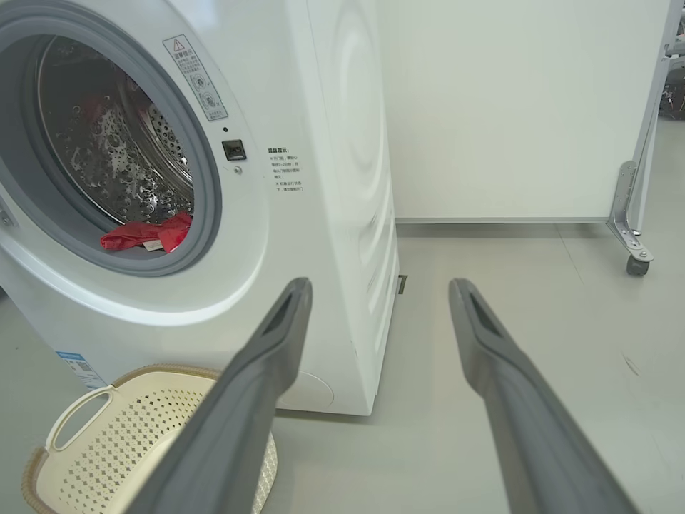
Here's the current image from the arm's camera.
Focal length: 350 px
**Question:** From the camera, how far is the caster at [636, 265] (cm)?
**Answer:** About 74.2 cm.

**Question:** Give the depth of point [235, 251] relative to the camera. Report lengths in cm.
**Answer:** Maybe 43.6 cm.

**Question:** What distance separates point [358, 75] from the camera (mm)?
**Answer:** Looks like 494 mm.

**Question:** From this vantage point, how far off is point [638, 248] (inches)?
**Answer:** 30.0 in or so.

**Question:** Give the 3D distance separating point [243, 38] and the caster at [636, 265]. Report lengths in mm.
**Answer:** Just about 893 mm.

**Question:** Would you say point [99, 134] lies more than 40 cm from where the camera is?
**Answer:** Yes

